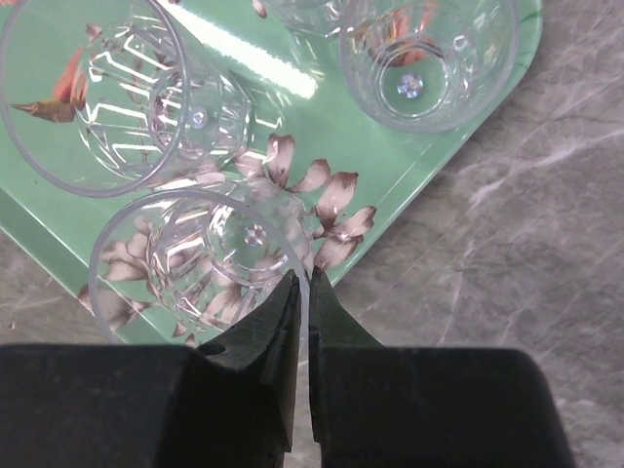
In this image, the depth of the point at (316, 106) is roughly 21.8 cm.
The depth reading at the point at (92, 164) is 24.8 cm.
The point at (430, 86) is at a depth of 20.4 cm.
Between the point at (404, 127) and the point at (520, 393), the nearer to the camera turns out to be the point at (520, 393).
